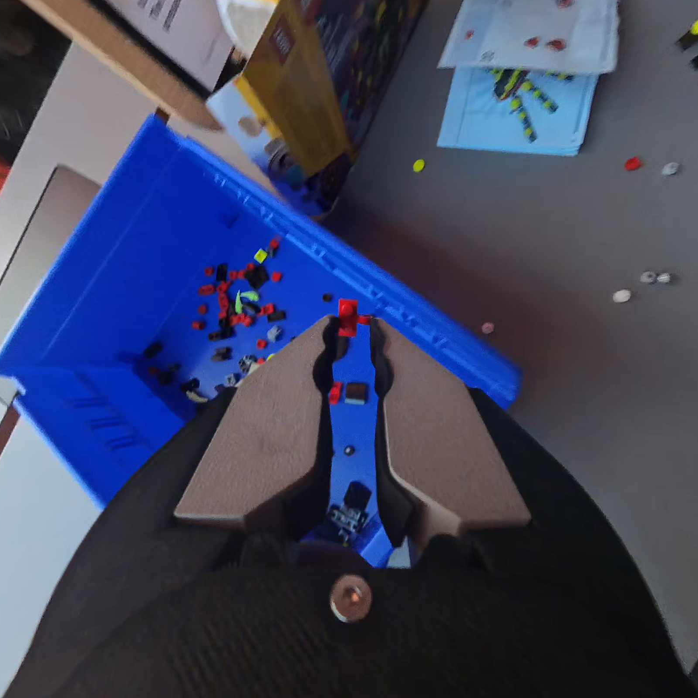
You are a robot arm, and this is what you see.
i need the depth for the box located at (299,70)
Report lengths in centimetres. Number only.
20.4
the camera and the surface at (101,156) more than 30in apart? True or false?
False
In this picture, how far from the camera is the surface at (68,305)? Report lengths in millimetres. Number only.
268
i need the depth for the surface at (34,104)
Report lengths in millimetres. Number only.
1499
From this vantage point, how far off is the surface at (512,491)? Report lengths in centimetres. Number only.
6.7
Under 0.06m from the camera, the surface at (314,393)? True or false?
False
